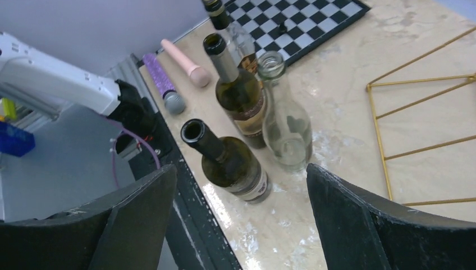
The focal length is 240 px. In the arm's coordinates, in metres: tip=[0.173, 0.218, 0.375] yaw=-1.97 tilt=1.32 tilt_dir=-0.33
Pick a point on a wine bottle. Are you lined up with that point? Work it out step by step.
Wine bottle: pixel (240, 93)
Spot straight below the gripper: (291, 242)
Offset right in the image: about -0.039 m
Offset up in the image: about 0.187 m
Image right, in the arm's axes = (cos(yaw), sin(yaw)) = (cos(-1.97), sin(-1.97)) = (-0.389, -0.921)
Image up, in the arm's axes = (-sin(yaw), cos(yaw)) = (0.921, -0.389)
Move = offset right * image right + offset up * image up = -0.039 * (-0.389, -0.921) + 0.187 * (0.921, -0.389) = (0.187, -0.037) m
Goal = tip + move = (0.173, 0.218) + (0.187, -0.037) = (0.360, 0.181) m
Length of the move = sqrt(0.187^2 + (-0.037)^2) = 0.191 m
Lined up (within 0.02 m)? 0.191 >= 0.02, so no
